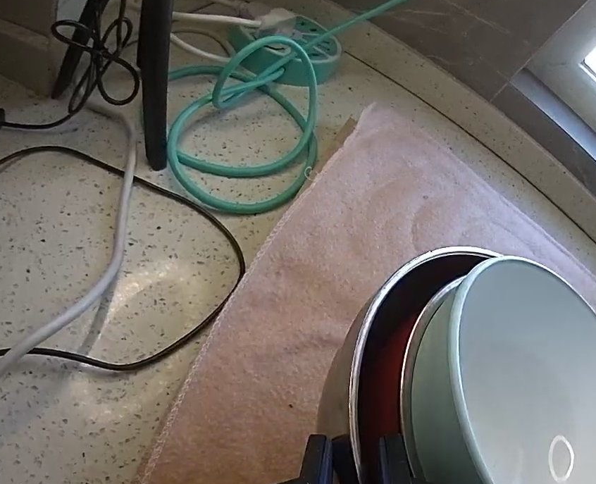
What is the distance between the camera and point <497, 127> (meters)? 0.479
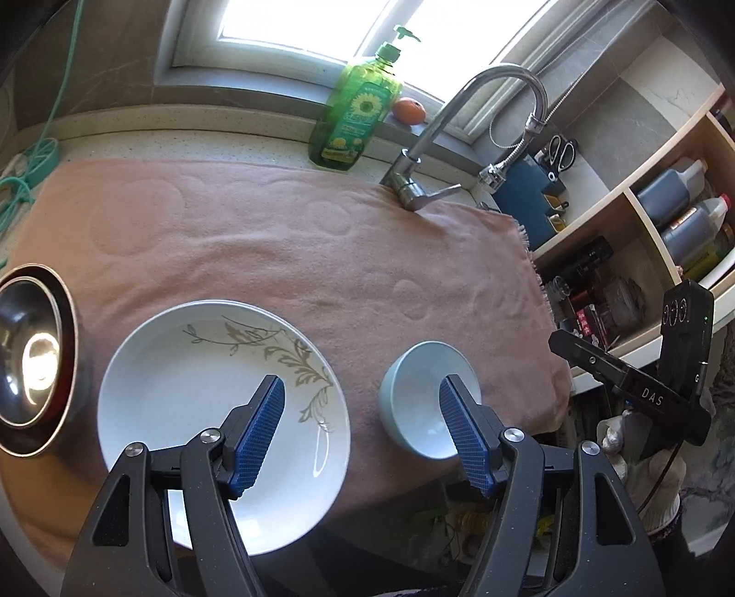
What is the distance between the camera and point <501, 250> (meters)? 0.537
